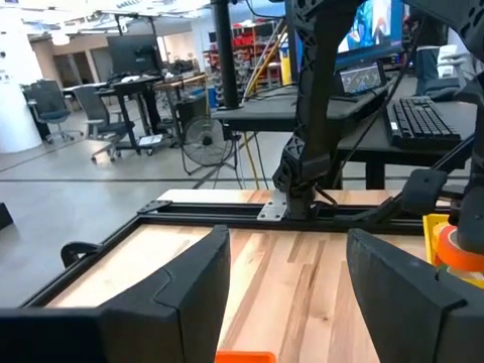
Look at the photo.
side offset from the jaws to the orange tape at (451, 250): 205 mm right.
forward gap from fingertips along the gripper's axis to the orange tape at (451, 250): 223 mm.
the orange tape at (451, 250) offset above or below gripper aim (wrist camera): 140 mm down.
